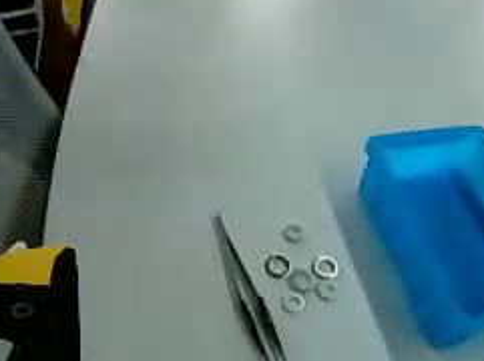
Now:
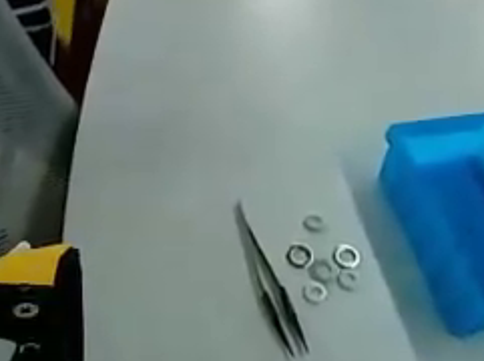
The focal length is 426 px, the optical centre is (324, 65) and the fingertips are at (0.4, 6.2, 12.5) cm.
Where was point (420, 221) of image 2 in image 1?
[401, 234]
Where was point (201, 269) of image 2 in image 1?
[181, 278]
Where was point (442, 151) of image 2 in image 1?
[423, 164]
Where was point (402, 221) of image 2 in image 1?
[382, 234]
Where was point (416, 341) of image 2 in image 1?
[395, 352]
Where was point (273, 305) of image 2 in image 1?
[251, 315]
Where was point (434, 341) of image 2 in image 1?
[413, 353]
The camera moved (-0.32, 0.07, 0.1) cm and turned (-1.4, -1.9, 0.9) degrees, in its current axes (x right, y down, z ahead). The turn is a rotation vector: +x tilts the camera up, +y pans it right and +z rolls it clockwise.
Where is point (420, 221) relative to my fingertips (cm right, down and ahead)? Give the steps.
Match in image 1: (401, 234)
Lens distortion: too large to triangulate
Depth by eye ≈ 27.9 cm
Right of the camera ≈ 6.8 cm
Down from the camera ≈ 11.0 cm
From the fingertips = (right, down, depth) - fingertips = (6.8, 11.0, 27.9) - (0.4, 6.2, 12.5) = (6.4, 4.8, 15.4) cm
Would closing now pinch that exact spot? no
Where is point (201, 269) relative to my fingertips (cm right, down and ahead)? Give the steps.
Match in image 1: (181, 278)
Lens distortion: too large to triangulate
Depth by eye ≈ 25.0 cm
Right of the camera ≈ -8.1 cm
Down from the camera ≈ 13.5 cm
From the fingertips = (right, down, depth) - fingertips = (-8.1, 13.5, 25.0) - (0.4, 6.2, 12.5) = (-8.5, 7.3, 12.5) cm
Would closing now pinch that exact spot? no
